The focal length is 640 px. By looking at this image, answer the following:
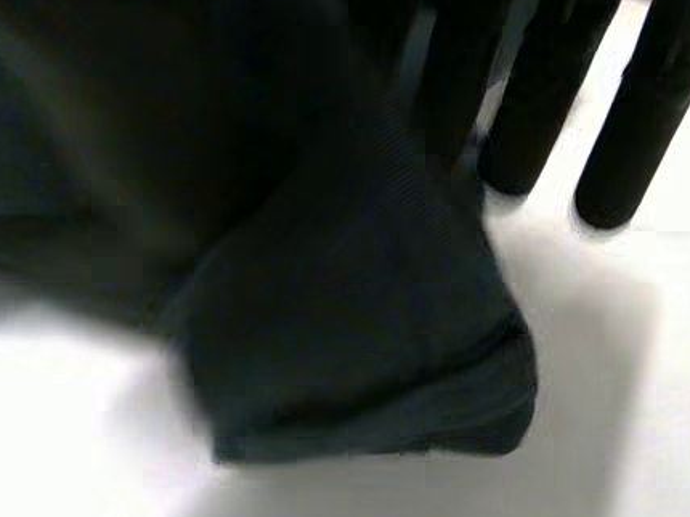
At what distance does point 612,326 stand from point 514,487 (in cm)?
6.6

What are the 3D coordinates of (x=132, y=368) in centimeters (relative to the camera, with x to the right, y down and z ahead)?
(-4.7, 2.4, 14.3)

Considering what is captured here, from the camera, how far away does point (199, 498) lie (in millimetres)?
118

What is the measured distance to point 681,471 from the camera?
0.133 m

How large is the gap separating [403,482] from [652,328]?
92mm

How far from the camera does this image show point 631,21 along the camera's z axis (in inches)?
19.73

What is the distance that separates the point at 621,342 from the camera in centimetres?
16.5

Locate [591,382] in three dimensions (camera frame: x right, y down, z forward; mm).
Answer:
(60, 31, 151)

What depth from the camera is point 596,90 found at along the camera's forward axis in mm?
331

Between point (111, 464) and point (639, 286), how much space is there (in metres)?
0.153

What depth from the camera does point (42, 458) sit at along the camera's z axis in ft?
0.410

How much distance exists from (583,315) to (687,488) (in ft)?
0.180

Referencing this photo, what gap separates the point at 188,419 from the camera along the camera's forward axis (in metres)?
0.134

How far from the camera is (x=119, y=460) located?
0.409ft

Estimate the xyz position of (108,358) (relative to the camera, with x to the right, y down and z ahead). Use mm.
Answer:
(-52, 22, 144)

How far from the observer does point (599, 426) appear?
0.460 feet
